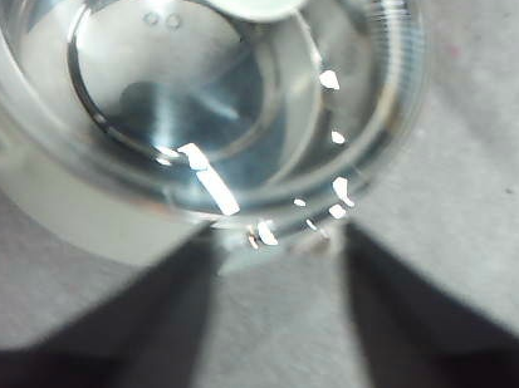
* **fingertip plane to the lid at x=184, y=10:** 0.287 metres
* **planar gripper move to the lid at x=184, y=10:** 0.067 metres left; 0.006 metres up
